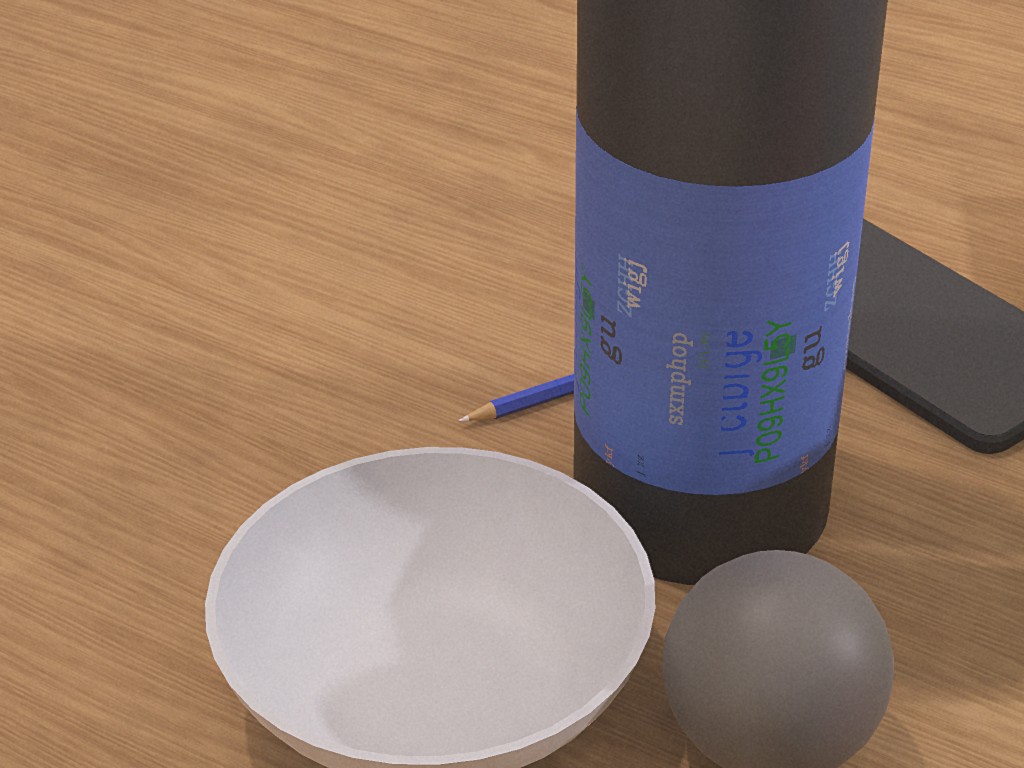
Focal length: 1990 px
Q1. Distance of point <512, 722> from the lens? I need it in cm. Round it. Format: JSON
A1. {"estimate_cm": 60}

Q2. Distance of the bowl at <430, 610> from the lens? I need it in cm. Round it. Format: JSON
A2. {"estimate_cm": 64}

Q3. Distance of the ball at <778, 663> from the lens? I need it in cm. Round it. Format: JSON
A3. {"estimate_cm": 55}

Q4. Distance of point <654, 284> from the lens? I need it in cm. Round it. Format: JSON
A4. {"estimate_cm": 58}

Q5. Distance of point <852, 457> from the lens? I need it in cm. Round it. Format: JSON
A5. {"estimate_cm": 70}

Q6. Distance of point <452, 750> from the lens? I need it in cm. Round it. Format: JSON
A6. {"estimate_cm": 59}

Q7. Tell me the distance from the camera to point <734, 273>. I need it in cm. Round it. Format: JSON
A7. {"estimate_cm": 57}

Q8. What distance separates point <531, 7> from the camera? I need it in cm. Round it. Format: JSON
A8. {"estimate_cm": 97}

